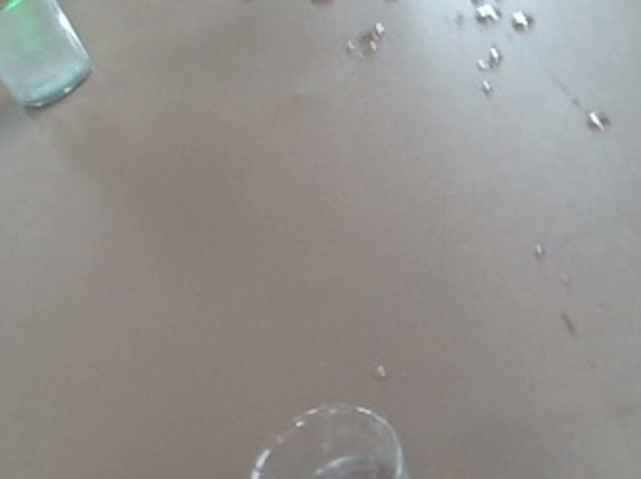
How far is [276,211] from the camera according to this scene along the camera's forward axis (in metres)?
0.444

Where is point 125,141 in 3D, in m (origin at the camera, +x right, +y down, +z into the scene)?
(-0.137, -0.068, 0.565)

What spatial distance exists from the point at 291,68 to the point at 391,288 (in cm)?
23.9

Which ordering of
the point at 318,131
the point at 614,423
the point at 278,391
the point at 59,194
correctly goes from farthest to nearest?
the point at 59,194
the point at 318,131
the point at 278,391
the point at 614,423

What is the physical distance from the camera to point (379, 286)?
374mm

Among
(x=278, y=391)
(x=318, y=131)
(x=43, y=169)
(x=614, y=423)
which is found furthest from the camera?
(x=43, y=169)

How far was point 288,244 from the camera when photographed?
420 millimetres

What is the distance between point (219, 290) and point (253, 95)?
185mm

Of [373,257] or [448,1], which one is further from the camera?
[448,1]

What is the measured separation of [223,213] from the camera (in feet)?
1.509

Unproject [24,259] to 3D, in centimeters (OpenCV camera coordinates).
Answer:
(-18.5, 1.2, 49.7)

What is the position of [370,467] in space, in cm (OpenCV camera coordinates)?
(1.8, 8.4, 29.7)

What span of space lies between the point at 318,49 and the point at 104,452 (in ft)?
1.062

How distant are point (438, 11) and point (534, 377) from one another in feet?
1.014

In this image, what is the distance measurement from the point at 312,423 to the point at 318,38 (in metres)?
0.329

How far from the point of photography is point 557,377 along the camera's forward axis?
0.307 m

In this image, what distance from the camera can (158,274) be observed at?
438 millimetres

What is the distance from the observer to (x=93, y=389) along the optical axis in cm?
38.6

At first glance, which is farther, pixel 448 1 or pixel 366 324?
pixel 448 1

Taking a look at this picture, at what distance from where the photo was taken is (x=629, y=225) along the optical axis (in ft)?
1.158

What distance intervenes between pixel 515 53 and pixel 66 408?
31.3 centimetres

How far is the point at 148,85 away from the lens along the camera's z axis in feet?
2.024

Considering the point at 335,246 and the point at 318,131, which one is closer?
the point at 335,246
